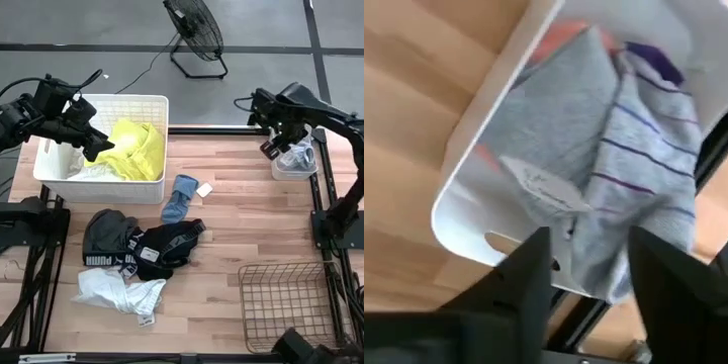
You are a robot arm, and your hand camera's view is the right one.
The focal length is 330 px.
camera to the point at (371, 158) distance pls
Tell me briefly.

21.2 centimeters or so.

Which one is less deep in the scene, the small white tub located at (476, 173) or the point at (625, 342)? Tell me briefly.

That would be the small white tub located at (476, 173).

closest to cam between the point at (526, 299) and the point at (391, 166)? Tell me briefly.

The point at (526, 299).

Along the viewing direction, how far away is the point at (426, 45)? Tell me briefly.

Close to 19.2 centimeters.

I want to know how far the point at (668, 24) is from the camera. Tell me briefly.

It's about 22.4 centimeters away.

The point at (670, 73) — depth? Tell me briefly.

Close to 20.1 centimeters.

Next, the distance between the point at (371, 158) and the point at (670, 73). Tell me briefly.

approx 19.6 centimeters

How far from the small white tub located at (476, 173) is the point at (391, 166)? Tell me briefly.

Close to 5.4 centimeters.

